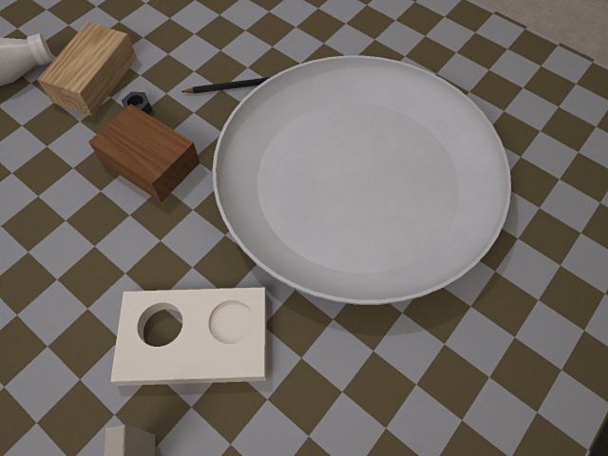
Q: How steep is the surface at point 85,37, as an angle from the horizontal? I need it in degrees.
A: 0
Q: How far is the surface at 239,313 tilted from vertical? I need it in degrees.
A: 90
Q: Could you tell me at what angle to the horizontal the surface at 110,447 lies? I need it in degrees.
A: 1
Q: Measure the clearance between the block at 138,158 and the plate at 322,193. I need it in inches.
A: 0.9
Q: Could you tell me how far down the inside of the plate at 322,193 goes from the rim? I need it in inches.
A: 1.2
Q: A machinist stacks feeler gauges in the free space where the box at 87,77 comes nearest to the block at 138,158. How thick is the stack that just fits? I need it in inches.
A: 2.0
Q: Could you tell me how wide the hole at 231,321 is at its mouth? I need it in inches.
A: 1.4
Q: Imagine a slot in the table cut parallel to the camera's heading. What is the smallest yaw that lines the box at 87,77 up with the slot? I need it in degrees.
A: 22
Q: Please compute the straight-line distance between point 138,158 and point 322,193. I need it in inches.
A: 6.9
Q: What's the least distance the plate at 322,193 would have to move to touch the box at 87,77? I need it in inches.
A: 5.9
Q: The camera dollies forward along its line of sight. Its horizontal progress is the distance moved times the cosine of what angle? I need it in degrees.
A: 62
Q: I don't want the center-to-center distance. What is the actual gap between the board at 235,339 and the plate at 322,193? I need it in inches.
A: 0.5
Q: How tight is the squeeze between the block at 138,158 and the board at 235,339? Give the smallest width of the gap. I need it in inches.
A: 3.8
